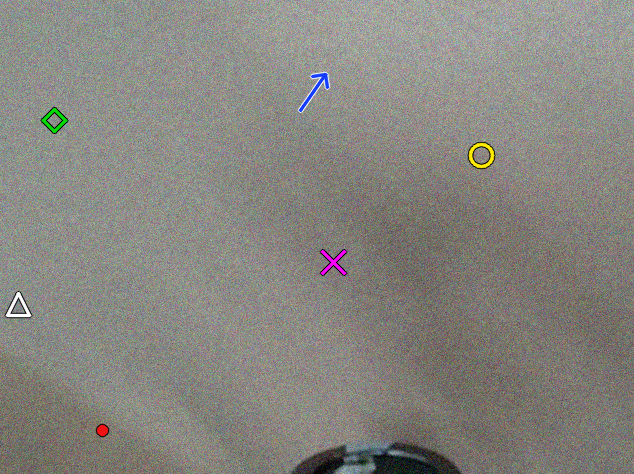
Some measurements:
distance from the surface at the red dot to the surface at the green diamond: 3 inches
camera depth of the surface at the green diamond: 7 inches
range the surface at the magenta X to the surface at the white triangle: 3 inches
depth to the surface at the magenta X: 7 inches
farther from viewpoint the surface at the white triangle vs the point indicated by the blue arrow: The surface at the white triangle
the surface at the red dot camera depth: 8 inches
